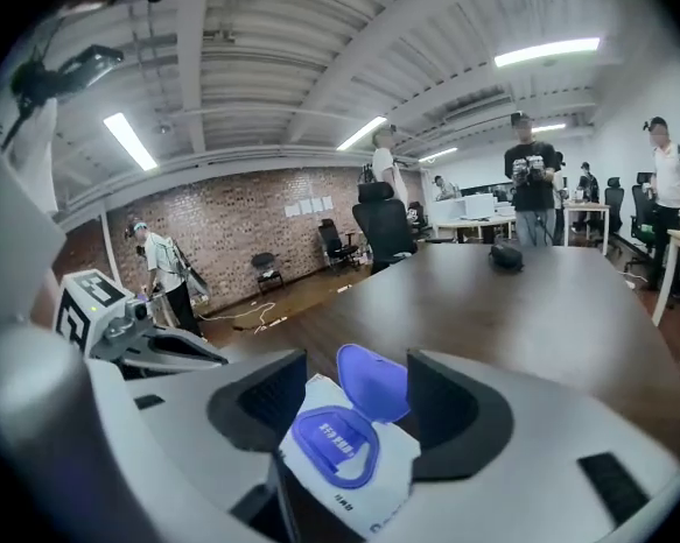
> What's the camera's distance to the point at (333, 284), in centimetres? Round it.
312 centimetres
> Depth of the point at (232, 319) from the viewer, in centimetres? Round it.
256 centimetres
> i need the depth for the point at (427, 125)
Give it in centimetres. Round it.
306 centimetres
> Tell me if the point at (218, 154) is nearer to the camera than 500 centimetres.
Yes
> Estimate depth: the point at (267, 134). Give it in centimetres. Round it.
271 centimetres
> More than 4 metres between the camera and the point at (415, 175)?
Yes
